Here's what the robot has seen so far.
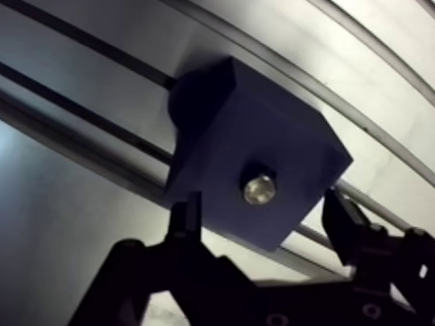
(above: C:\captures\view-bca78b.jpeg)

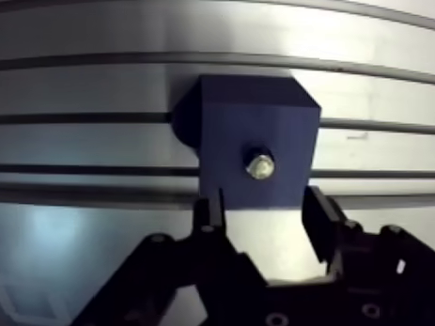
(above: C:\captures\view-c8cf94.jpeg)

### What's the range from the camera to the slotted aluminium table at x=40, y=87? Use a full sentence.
Measured from the camera, the slotted aluminium table at x=40, y=87 is 10.5 inches away.

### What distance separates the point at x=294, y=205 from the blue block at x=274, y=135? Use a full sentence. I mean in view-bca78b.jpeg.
In the real scene, the point at x=294, y=205 and the blue block at x=274, y=135 are separated by 1.7 inches, point to point.

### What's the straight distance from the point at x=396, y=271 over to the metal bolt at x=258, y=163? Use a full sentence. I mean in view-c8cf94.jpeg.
The distance of the point at x=396, y=271 from the metal bolt at x=258, y=163 is about 4.5 inches.

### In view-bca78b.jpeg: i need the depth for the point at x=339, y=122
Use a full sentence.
The point at x=339, y=122 lies at roughly 9.6 inches from the camera.

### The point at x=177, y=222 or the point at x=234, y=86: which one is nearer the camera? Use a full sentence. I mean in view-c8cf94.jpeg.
The point at x=177, y=222 and the point at x=234, y=86 differ in depth, and the closer of them is the point at x=234, y=86.

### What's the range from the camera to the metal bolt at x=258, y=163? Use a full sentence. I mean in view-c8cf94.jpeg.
From where the picture was taken, the metal bolt at x=258, y=163 is about 8.8 inches away.

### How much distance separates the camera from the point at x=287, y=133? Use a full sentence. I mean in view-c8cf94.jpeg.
The point at x=287, y=133 appears at a camera distance of 8.7 inches.

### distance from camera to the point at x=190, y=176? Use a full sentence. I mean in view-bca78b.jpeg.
The point at x=190, y=176 appears at a camera distance of 7.2 inches.

